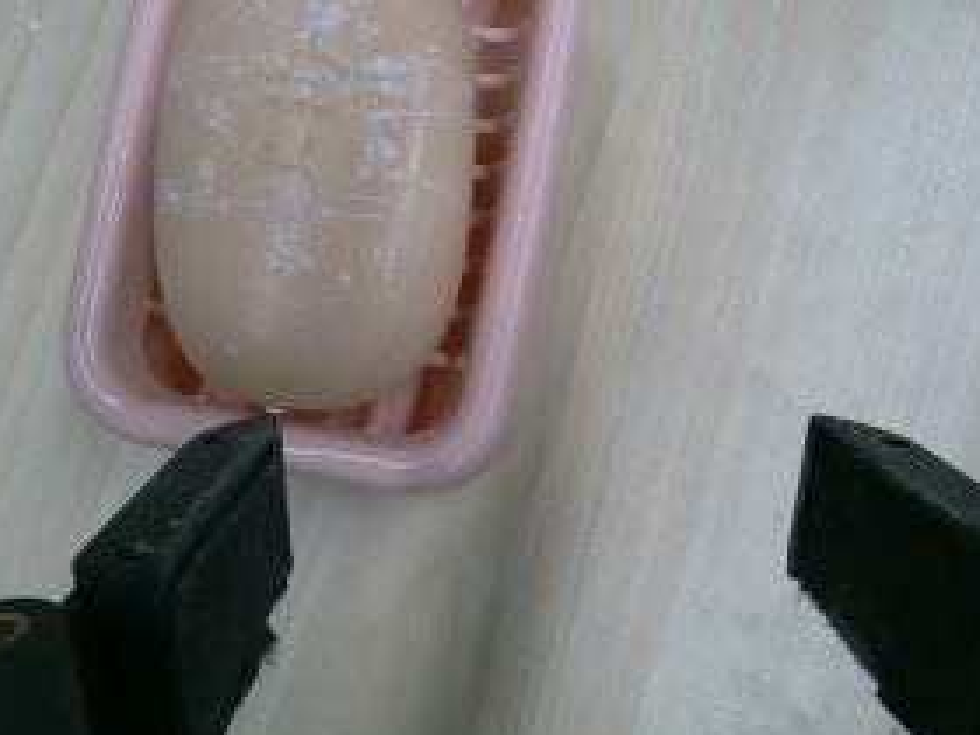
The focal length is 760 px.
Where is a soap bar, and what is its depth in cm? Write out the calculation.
Position in the image: (320, 92)
Edge pixels: (155, 203), (467, 203)
Apparent span = 467 - 155 = 312 px
Physical span: about 5.4 cm
Depth = focal length * physical span / apparent span = 760 * 5.4 / 312 = 13.2 cm
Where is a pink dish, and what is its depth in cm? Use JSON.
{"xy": [418, 442], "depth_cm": 13.6}
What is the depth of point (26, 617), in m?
0.067
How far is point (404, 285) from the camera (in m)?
0.129
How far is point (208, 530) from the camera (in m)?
0.075
